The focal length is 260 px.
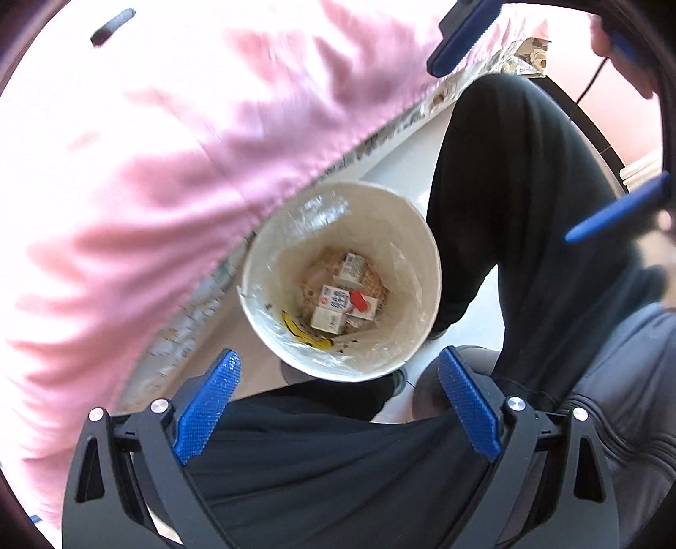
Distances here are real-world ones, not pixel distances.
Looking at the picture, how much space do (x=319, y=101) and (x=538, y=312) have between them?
246 millimetres

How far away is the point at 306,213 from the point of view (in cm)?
28.4

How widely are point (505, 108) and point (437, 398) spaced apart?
0.491 meters

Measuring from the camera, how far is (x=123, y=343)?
0.447ft

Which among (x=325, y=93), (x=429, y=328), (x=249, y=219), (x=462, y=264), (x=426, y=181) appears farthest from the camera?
(x=426, y=181)

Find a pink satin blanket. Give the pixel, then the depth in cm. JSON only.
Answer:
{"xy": [148, 190], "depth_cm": 10.1}

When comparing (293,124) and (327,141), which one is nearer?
(293,124)

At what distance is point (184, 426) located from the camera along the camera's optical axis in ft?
0.198

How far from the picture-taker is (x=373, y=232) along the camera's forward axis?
40.9cm

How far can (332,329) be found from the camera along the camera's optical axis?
1.617 feet

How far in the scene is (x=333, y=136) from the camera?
0.617 ft

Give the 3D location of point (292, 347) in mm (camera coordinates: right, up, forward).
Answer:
(-57, -78, 292)

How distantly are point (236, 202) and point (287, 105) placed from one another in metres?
0.071

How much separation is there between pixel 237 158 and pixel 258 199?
42 millimetres

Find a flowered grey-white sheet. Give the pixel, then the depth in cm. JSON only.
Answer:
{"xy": [198, 308], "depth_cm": 25.5}

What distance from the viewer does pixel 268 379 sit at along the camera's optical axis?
1.891 feet

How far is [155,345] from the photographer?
0.703ft

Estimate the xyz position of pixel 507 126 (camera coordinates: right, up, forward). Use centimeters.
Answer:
(17.4, 16.2, 19.3)

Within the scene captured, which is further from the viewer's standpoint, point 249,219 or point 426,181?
point 426,181
